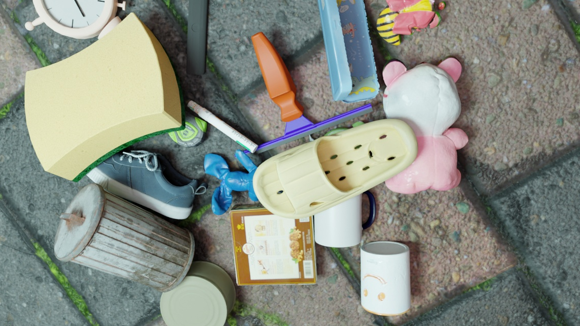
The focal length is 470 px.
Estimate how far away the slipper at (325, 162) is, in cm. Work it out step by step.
Edges: (257, 199), (415, 136)
Real size across the view ≈ 25.6 cm
Apparent size = √((415 − 257)² + (199 − 136)²) = 170 px
Depth = focal length × real size ÷ apparent size = 470 × 25.6 ÷ 170 = 70.8 cm
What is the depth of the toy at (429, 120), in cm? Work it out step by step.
Edges: (424, 62), (428, 189)
Real size across the view ≈ 19.9 cm
Apparent size = √((428 − 424)² + (189 − 62)²) = 127 px
Depth = focal length × real size ÷ apparent size = 470 × 19.9 ÷ 127 = 73.6 cm
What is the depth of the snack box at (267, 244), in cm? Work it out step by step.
Edges: (233, 244), (315, 244)
Real size across the view ≈ 14.7 cm
Apparent size = 315 − 233 = 82 px
Depth = focal length × real size ÷ apparent size = 470 × 14.7 ÷ 82 = 84.3 cm
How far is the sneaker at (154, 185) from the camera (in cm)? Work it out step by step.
Edges: (92, 169), (191, 211)
Real size across the view ≈ 19.1 cm
Apparent size = √((191 − 92)² + (211 − 169)²) = 108 px
Depth = focal length × real size ÷ apparent size = 470 × 19.1 ÷ 108 = 83.1 cm
